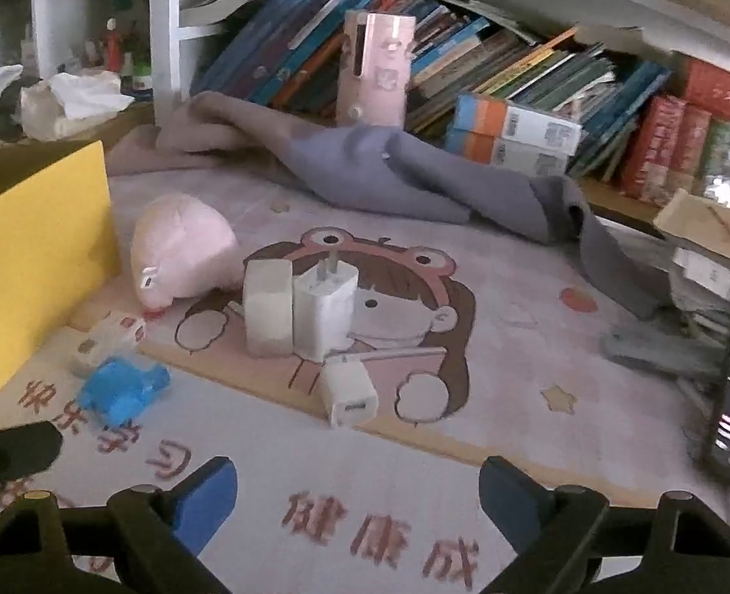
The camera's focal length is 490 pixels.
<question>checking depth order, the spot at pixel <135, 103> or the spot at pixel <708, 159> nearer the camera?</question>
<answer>The closer one is the spot at pixel <708, 159>.</answer>
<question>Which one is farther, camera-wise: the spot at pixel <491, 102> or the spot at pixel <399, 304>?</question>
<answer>The spot at pixel <491, 102> is the more distant one.</answer>
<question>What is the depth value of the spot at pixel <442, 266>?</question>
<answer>That's 445 millimetres.</answer>
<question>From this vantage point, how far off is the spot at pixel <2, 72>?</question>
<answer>The camera is 639 millimetres from the spot at pixel <2, 72>.</answer>
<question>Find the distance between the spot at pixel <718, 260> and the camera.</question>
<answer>Depth: 346 millimetres.</answer>
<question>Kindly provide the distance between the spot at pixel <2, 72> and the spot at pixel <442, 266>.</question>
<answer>Estimated: 846 millimetres.</answer>
